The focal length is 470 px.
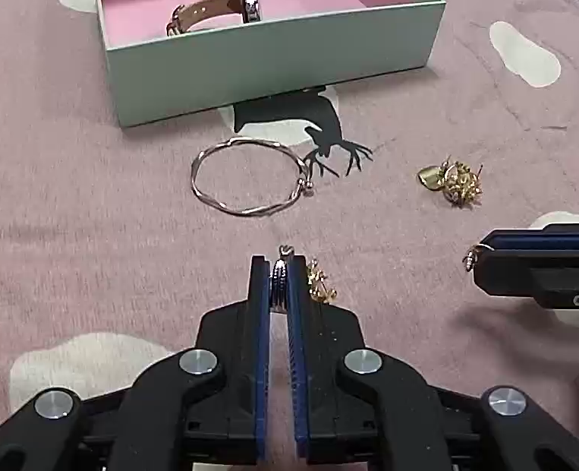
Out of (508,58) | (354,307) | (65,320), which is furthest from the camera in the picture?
(508,58)

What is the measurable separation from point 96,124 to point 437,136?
0.18 meters

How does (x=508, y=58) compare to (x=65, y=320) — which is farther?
(x=508, y=58)

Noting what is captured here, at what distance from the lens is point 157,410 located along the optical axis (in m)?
0.07

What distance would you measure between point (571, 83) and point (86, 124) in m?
0.33

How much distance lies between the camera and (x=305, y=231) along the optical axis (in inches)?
7.78

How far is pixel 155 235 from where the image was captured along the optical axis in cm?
18.3

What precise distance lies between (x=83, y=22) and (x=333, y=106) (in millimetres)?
182

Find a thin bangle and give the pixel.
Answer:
(253, 175)

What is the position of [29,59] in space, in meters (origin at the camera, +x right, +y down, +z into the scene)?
(-0.157, -0.100, 0.235)

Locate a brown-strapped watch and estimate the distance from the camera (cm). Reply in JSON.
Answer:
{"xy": [217, 9], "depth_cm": 27.6}

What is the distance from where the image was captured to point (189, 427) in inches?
2.97

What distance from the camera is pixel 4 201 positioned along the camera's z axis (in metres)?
0.17

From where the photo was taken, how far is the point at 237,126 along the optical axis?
235mm

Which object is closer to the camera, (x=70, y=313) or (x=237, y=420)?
(x=237, y=420)

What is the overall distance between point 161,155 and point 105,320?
0.303 feet

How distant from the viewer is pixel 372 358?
0.09 meters

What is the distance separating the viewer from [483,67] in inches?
11.31

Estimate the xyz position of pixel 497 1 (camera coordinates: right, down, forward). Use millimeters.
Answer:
(191, -201, 350)
